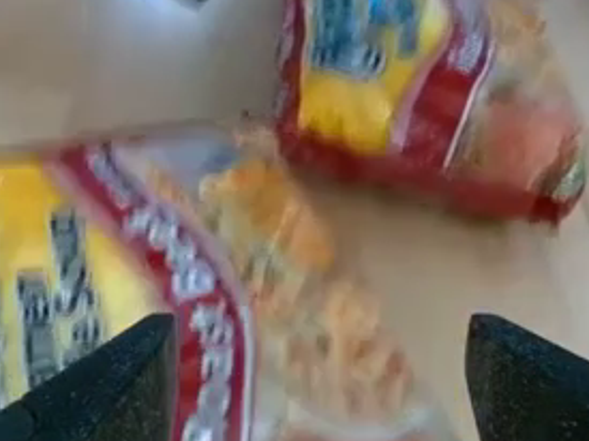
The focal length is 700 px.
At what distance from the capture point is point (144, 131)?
23.1 cm

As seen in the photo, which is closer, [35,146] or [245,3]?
[35,146]

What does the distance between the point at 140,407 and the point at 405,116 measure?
0.160m

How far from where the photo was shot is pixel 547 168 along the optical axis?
0.752ft

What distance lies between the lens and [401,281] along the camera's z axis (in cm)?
21.7

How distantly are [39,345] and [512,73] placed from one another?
0.585 ft

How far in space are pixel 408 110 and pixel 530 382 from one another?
14.7 centimetres

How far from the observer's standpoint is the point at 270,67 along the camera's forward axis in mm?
275

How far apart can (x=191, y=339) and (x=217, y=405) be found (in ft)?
0.051

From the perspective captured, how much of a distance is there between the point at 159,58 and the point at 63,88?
4.2 cm

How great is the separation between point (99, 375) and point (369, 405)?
3.15 inches

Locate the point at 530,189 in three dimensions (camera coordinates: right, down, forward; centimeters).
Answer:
(7.6, -1.0, 22.9)

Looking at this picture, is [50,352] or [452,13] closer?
[50,352]

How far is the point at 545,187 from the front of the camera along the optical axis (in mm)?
230

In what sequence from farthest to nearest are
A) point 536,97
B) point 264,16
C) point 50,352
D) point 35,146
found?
point 264,16, point 536,97, point 35,146, point 50,352

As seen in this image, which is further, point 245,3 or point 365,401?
point 245,3

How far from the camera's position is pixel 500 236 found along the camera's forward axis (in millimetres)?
244

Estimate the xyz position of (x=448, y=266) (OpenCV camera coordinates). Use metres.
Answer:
(0.049, 0.015, 0.227)

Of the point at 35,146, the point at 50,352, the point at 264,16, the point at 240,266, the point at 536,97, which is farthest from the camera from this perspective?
the point at 264,16

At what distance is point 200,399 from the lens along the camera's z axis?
0.139 metres

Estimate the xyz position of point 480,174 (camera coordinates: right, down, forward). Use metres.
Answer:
(0.059, -0.015, 0.226)

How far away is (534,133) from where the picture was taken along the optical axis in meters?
0.231

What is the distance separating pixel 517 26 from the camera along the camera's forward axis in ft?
0.867
